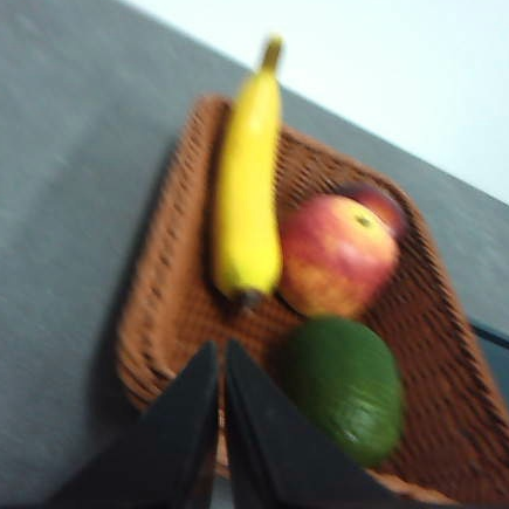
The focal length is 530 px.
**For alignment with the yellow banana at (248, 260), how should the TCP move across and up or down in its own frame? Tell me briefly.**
Go 1.3 centimeters to the right and 4.2 centimeters down.

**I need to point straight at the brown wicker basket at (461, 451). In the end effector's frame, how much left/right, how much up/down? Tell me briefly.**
Go 11.6 centimeters to the right and 12.1 centimeters down.

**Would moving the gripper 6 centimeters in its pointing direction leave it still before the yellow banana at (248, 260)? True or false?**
true

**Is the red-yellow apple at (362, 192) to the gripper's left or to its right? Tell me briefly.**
Confirmed: right.

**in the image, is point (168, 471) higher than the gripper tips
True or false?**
False.

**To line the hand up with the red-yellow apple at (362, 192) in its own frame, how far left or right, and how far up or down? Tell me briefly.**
Shift 9.5 centimeters to the right and 3.3 centimeters down.

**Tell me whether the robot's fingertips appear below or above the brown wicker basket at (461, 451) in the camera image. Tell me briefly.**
In the camera image, the robot's fingertips are above the brown wicker basket at (461, 451).

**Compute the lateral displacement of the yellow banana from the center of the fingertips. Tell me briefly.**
Best guess: 1.3 centimeters to the right.

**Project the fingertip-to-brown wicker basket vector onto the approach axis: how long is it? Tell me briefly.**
10.1 centimeters forward.

